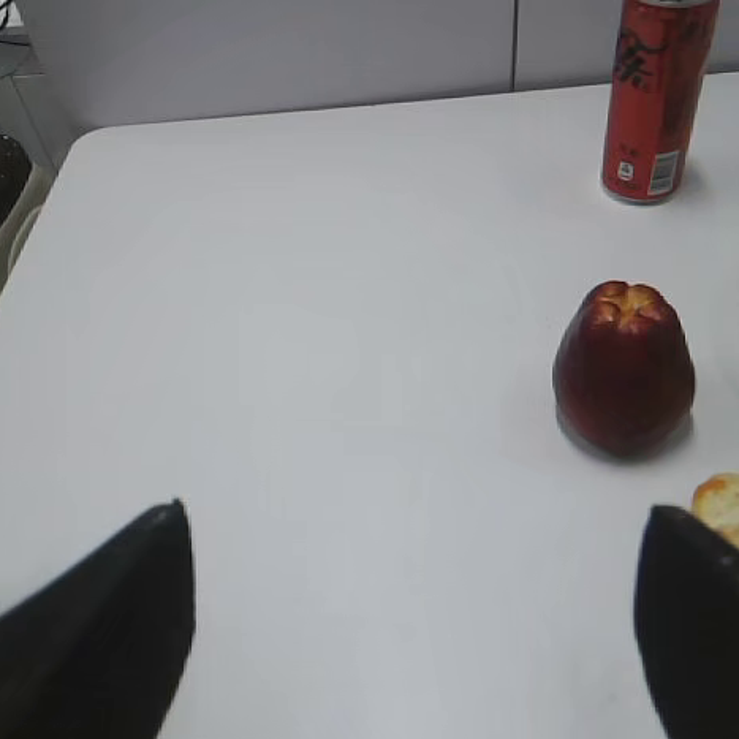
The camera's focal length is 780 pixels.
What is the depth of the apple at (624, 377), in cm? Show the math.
Physical size ≈ 9.0 cm
Edge pixels: (624, 282), (624, 459)
Size in the image = 459 - 282 = 177 px
Depth = focal length · physical size / size in the image = 780 · 9.0 / 177 = 39.7 cm
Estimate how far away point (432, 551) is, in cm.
37.8
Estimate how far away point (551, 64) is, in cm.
65.9
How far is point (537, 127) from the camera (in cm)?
62.4
